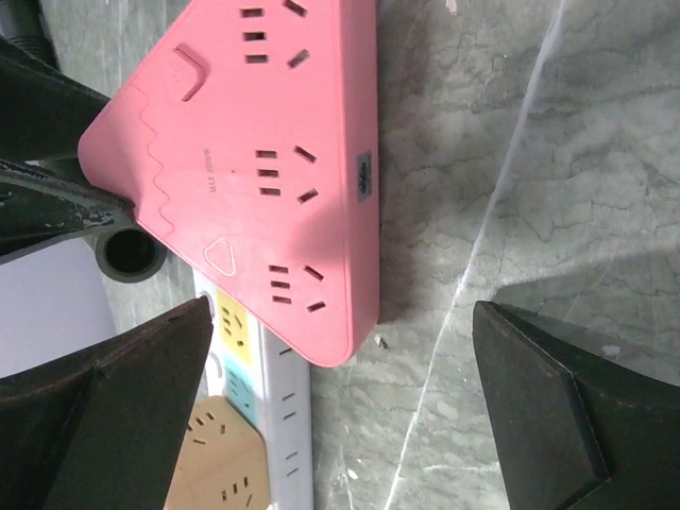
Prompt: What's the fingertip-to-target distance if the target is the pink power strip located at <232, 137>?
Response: 7 centimetres

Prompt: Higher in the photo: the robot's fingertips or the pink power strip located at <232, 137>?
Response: the pink power strip located at <232, 137>

